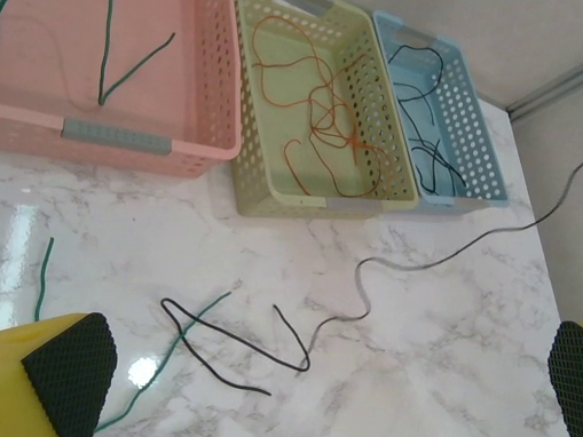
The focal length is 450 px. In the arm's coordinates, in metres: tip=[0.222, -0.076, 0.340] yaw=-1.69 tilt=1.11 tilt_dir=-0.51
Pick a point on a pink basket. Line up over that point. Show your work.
Pink basket: pixel (171, 121)
Going straight down, the gripper lands at: (69, 398)
Error right in the picture: about 0.029 m
Error up in the picture: about 0.269 m
Picture right, in the arm's axes = (cos(yaw), sin(yaw)) = (cos(-1.69), sin(-1.69)) = (-0.119, -0.993)
Picture up, in the arm's axes = (-sin(yaw), cos(yaw)) = (0.993, -0.119)
Move = error right * picture right + error up * picture up = 0.029 * (-0.119, -0.993) + 0.269 * (0.993, -0.119) = (0.264, -0.061) m
New position = tip + move = (0.222, -0.076) + (0.264, -0.061) = (0.486, -0.137) m
Distance to move = sqrt(0.264^2 + (-0.061)^2) = 0.271 m
Already lined up (within 0.02 m)? 0.271 >= 0.02, so no
